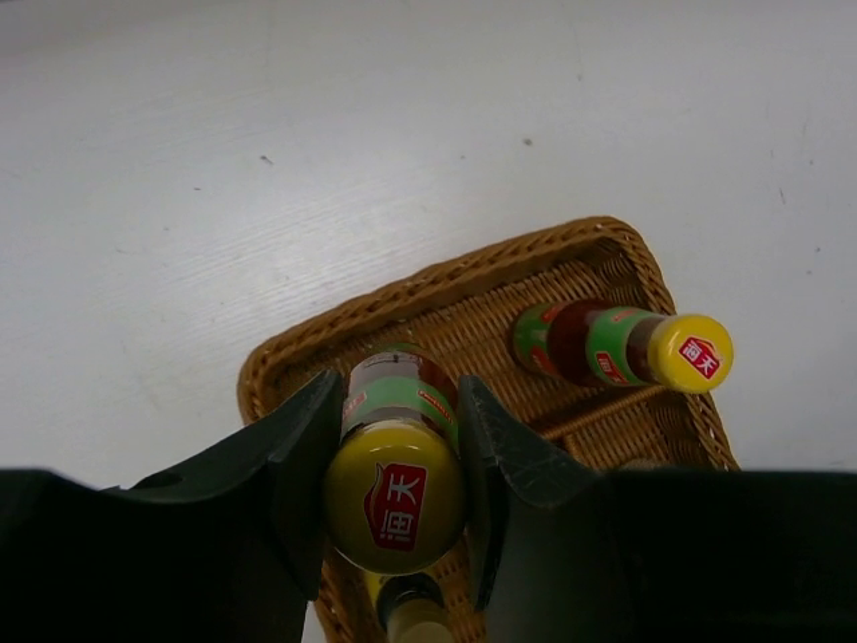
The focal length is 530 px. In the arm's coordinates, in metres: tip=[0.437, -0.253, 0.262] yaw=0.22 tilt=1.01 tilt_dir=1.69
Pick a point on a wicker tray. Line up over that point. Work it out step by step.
Wicker tray: at (457, 307)
Where the gripper would land: (399, 385)
Offset right in the picture ≈ 0.070 m
Offset up in the picture ≈ 0.059 m
Picture right, in the arm's axes = (cos(yaw), sin(yaw)) = (cos(0.22), sin(0.22)) = (0.976, 0.218)
Picture up, in the arm's axes = (-sin(yaw), cos(yaw)) = (-0.218, 0.976)
Move = offset right × picture right + offset up × picture up = 0.070 × (0.976, 0.218) + 0.059 × (-0.218, 0.976) = (0.055, 0.073) m
Target = tip + move = (0.437, -0.253) + (0.055, 0.073) = (0.492, -0.180) m
Distance to move = √(0.055² + 0.073²) = 0.091 m
Lined up before the move (within 0.02 m)? 0.091 ≥ 0.02, so no
